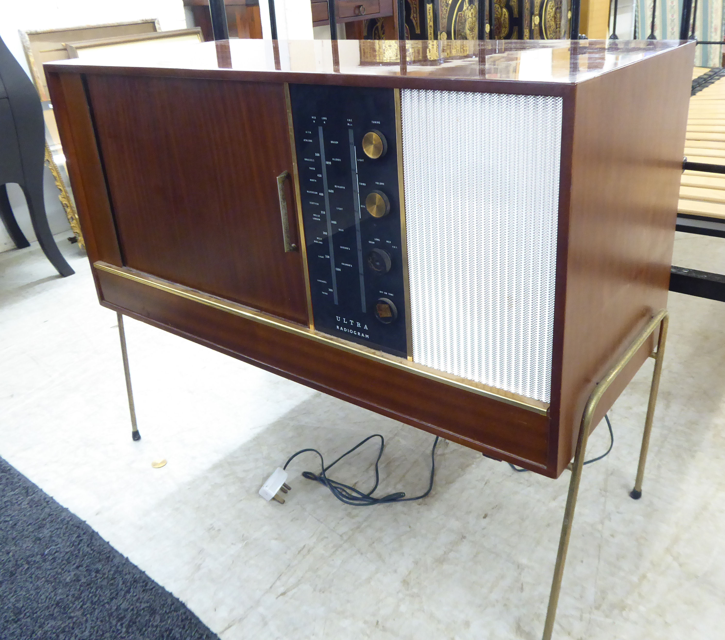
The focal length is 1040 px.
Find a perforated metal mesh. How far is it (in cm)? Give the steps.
Location: (483, 233)
Endpoints: (475, 94), (492, 386)
Size in the image = sqrt((492 - 475)^2 + (386 - 94)^2) = 292 px
Physical size: about 39.2 cm
Distance = focal length * physical size / size in the image = 1040 * 39.2 / 292 = 139.6 cm
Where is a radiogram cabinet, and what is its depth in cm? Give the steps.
Location: (393, 218)
Endpoints: (71, 175), (667, 253)
Size in the image = sqrt((667 - 71)^2 + (253 - 175)^2) = 601 px
Physical size: about 88.1 cm
Distance = focal length * physical size / size in the image = 1040 * 88.1 / 601 = 152.5 cm
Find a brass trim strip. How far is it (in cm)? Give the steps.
Location: (322, 337)
Endpoints: (93, 264), (543, 409)
Size in the image = sqrt((543 - 93)^2 + (409 - 264)^2) = 473 px
Physical size: about 75.1 cm
Distance = focal length * physical size / size in the image = 1040 * 75.1 / 473 = 165.1 cm
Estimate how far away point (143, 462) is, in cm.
228.0
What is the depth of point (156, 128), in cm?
173.3
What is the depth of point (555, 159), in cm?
128.4
